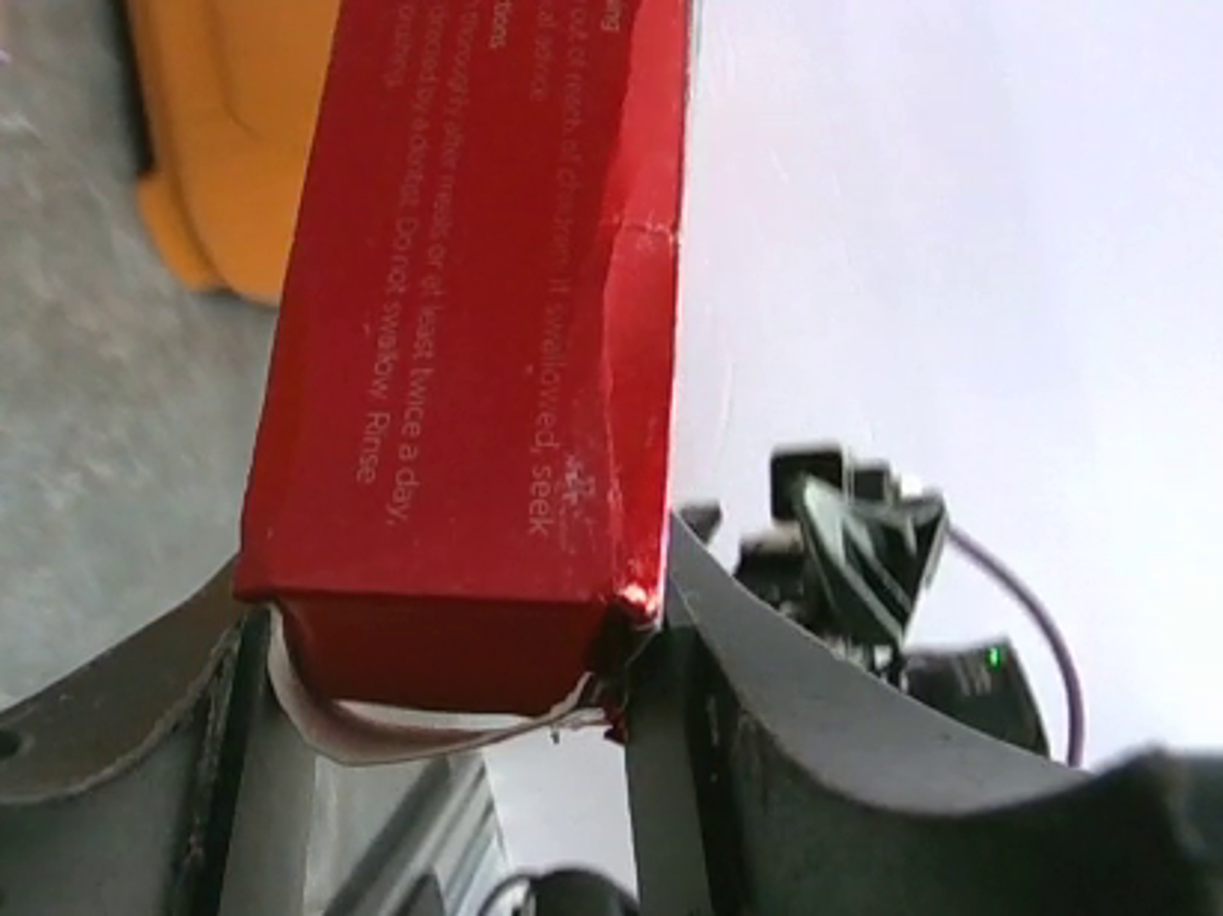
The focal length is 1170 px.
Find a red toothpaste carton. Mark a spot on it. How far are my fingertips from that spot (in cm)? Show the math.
Where the fingertips would meet: at (474, 514), depth ≈ 14.9 cm
Red toothpaste carton: at (486, 156), depth ≈ 11.6 cm
Ahead = object depth - fingertip depth = 11.6 - 14.9 = -3.3 cm
Right of the fingertips ≈ 0.2 cm
Down from the fingertips ≈ -4.0 cm
Straight-line distance = √(ahead² + right² + down²) = √((-3.3)² + 0.2² + (-4.0)²) = 5.2 cm
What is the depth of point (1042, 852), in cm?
3.8
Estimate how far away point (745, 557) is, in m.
0.59
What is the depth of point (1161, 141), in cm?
87.5
